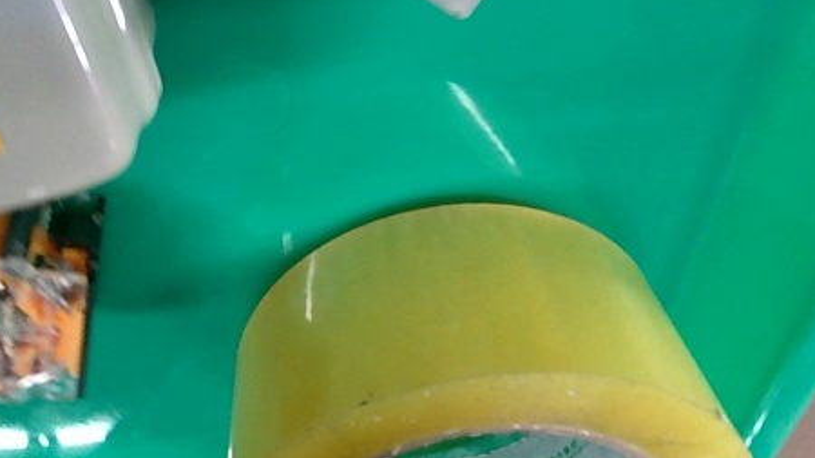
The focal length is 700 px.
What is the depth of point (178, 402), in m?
0.19
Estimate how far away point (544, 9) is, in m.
0.13
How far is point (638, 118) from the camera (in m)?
0.15
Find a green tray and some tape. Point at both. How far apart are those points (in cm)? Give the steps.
Green tray: pixel (663, 82), depth ≈ 14.2 cm
Tape: pixel (471, 368), depth ≈ 12.0 cm
Difference in the image plane ≈ 7.0 cm
Depth difference = 14.2 − 12.0 = 2.2 cm
Total distance = √(difference in the image plane² + depth difference²) = √(7.0² + 2.2²) = 7.3 cm
